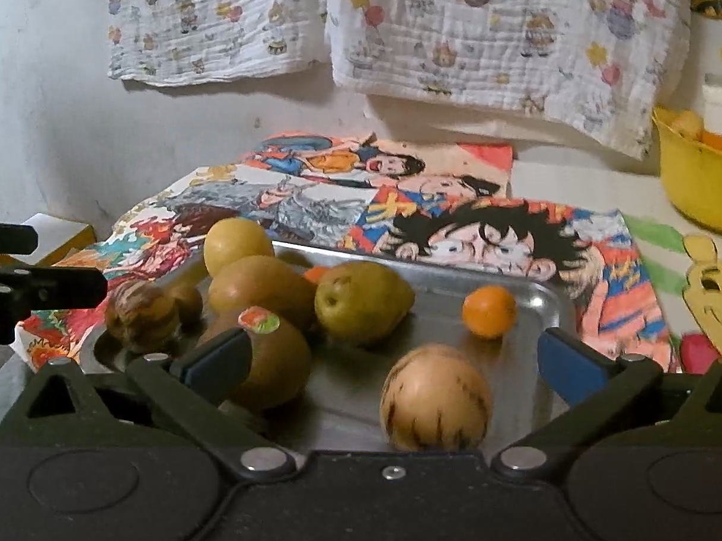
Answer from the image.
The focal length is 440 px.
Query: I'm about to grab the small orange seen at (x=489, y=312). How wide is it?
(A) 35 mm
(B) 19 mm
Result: A
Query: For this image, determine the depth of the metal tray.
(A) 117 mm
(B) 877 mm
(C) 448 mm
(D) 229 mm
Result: D
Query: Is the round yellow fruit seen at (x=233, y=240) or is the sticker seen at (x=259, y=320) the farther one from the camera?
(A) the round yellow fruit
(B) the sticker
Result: A
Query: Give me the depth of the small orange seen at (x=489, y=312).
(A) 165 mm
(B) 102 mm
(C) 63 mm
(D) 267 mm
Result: D
